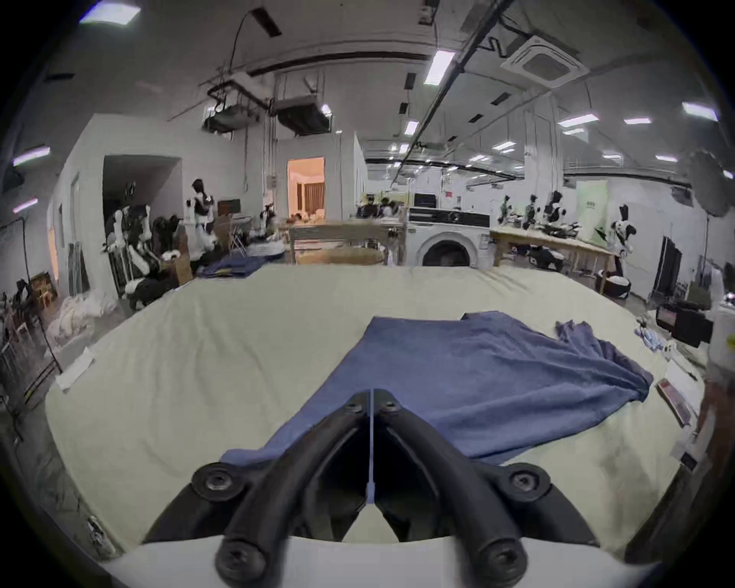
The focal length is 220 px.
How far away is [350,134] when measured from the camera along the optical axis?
5.086m

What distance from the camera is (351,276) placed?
842 mm

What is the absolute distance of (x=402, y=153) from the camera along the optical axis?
713.8 centimetres

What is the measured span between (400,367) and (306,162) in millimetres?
6997

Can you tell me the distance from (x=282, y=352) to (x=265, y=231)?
11.625ft

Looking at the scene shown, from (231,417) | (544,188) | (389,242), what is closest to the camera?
(231,417)

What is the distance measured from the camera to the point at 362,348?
39.7 cm

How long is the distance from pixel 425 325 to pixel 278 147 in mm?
6960

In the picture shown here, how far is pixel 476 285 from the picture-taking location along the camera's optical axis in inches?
29.16

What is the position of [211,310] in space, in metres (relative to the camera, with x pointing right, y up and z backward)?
(-0.449, -0.045, -0.524)

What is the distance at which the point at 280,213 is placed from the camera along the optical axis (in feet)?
19.268

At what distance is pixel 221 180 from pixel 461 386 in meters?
6.154

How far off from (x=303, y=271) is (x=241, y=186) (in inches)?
229.19

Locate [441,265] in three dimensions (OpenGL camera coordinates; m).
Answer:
(0.506, 0.199, -1.444)

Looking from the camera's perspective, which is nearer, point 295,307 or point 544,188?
point 295,307

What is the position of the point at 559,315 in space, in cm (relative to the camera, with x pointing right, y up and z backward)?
(59.1, -6.5, -50.1)

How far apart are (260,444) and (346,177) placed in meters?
6.380

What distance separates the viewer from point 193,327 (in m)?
0.433

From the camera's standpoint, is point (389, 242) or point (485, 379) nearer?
point (485, 379)

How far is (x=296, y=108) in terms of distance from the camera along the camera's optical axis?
3.569 m

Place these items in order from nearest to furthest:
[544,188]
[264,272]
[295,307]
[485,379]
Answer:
[485,379]
[295,307]
[264,272]
[544,188]

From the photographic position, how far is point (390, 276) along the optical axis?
0.844 meters

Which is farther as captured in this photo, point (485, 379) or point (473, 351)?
point (473, 351)
